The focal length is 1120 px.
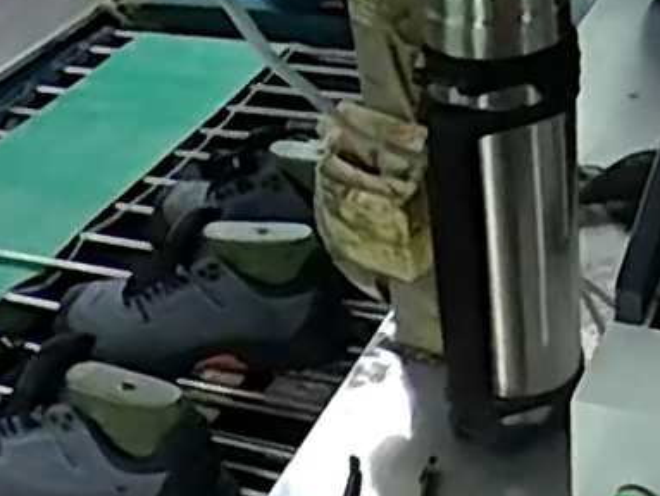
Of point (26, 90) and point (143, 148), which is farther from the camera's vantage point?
point (26, 90)

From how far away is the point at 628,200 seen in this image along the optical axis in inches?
49.28

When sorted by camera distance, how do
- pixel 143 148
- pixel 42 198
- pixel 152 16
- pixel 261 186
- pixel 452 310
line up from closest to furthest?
1. pixel 452 310
2. pixel 261 186
3. pixel 42 198
4. pixel 143 148
5. pixel 152 16

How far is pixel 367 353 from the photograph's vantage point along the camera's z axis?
1.089 metres

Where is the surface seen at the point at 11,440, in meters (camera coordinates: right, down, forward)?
(-0.276, 0.168, 0.999)

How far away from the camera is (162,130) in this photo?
1.787m

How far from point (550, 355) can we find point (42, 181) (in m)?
0.958

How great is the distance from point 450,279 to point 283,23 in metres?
1.180

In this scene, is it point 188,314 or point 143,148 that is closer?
point 188,314

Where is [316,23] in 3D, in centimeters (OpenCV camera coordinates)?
(-2.1, -37.6, 192.3)

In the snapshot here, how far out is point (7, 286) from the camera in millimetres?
1401

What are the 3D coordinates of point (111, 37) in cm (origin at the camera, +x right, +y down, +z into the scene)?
(-39.1, -37.8, 209.5)

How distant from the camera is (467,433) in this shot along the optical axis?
952 mm

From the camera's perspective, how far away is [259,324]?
112.1 cm

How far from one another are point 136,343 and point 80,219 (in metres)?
0.384

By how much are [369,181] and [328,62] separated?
102.1 centimetres

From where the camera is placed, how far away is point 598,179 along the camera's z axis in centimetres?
124.8

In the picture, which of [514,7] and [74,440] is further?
[74,440]

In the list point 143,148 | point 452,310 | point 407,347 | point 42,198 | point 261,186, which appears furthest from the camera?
point 143,148

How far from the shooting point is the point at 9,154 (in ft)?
5.734

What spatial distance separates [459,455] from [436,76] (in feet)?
1.101

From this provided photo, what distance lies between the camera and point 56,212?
4.974ft

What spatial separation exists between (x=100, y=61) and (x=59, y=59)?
0.069 meters
